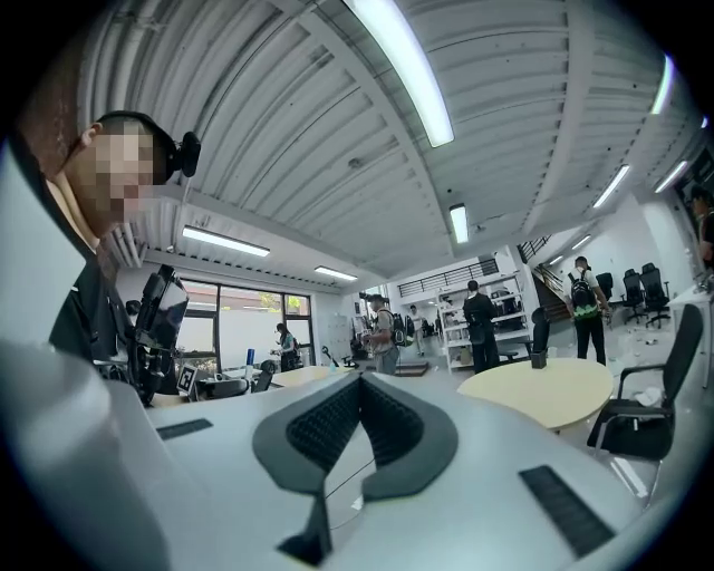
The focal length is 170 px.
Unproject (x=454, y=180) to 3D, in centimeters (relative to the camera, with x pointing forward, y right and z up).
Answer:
(175.3, 120.3, 138.1)

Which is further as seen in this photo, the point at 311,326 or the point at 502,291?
the point at 311,326

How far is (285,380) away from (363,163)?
2.82 metres

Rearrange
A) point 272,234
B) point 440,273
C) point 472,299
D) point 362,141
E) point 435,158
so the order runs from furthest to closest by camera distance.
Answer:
point 440,273 > point 472,299 > point 272,234 > point 435,158 > point 362,141

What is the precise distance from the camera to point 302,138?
3.751 feet

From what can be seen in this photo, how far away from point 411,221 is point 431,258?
196.3cm

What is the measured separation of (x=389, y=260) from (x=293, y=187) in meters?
2.85

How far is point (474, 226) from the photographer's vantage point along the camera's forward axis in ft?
9.32

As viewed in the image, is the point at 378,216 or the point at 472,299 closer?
the point at 378,216

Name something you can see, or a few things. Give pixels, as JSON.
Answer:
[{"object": "pen holder", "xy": [537, 359]}]

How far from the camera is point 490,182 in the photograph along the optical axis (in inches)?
68.53

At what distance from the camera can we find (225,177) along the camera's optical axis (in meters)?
1.28

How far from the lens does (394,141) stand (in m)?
1.27

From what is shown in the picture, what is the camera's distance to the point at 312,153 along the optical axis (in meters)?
1.31

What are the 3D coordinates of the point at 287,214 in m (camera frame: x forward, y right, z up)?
(2.053, -0.965, 0.998)

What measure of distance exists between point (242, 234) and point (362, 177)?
1929 millimetres

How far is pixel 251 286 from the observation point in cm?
361.5

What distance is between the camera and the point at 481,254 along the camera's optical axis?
3.56 meters
